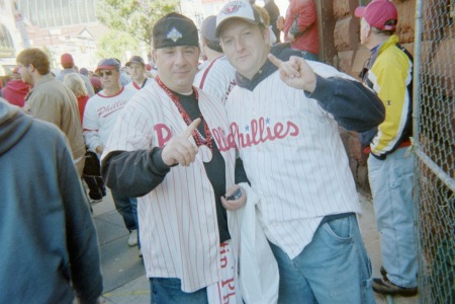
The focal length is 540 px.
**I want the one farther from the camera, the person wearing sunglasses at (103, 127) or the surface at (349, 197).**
The person wearing sunglasses at (103, 127).

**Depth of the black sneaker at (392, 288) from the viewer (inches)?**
131.2 inches.

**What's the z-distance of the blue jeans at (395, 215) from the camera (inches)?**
128.3 inches.

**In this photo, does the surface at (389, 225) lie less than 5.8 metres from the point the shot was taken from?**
Yes.

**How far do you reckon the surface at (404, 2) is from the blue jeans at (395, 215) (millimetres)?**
1483 millimetres.

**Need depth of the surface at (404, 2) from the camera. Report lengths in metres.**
3.691 metres.

